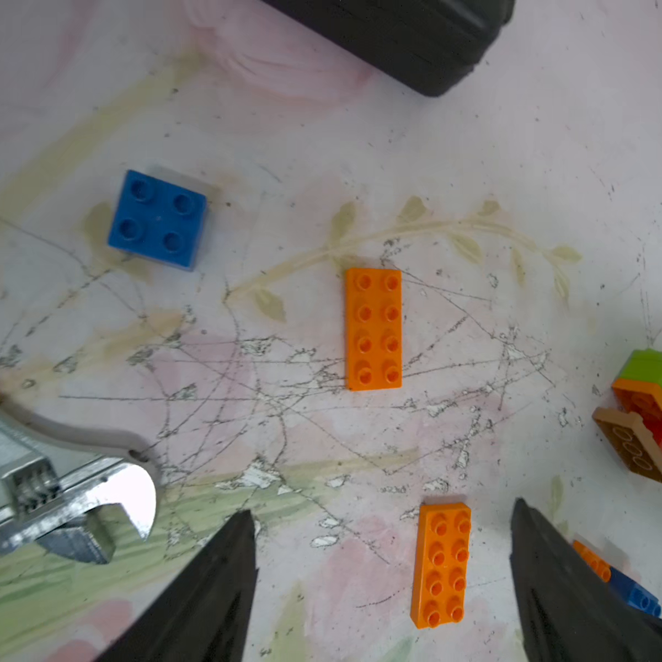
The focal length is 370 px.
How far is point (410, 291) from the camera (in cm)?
22.6
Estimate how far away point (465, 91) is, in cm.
24.2
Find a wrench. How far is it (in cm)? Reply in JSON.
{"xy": [35, 475], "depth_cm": 14.9}
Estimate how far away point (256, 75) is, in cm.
19.3
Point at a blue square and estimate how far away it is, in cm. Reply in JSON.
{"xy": [159, 217], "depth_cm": 15.9}
